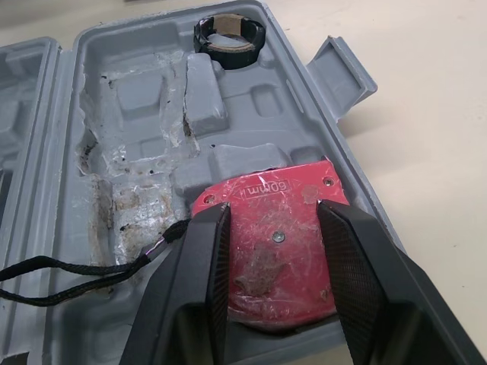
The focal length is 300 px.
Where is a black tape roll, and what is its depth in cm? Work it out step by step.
Location: (225, 24)
Edge pixels: (195, 28), (259, 52)
Size in the image = sqrt((259 - 195)**2 + (52 - 28)**2) = 68 px
Actual size ~ 4.3 cm
Depth = focal length * actual size / size in the image = 300 * 4.3 / 68 = 19.0 cm
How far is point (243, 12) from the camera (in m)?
0.19
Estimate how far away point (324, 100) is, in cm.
13.9
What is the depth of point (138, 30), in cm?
18.9
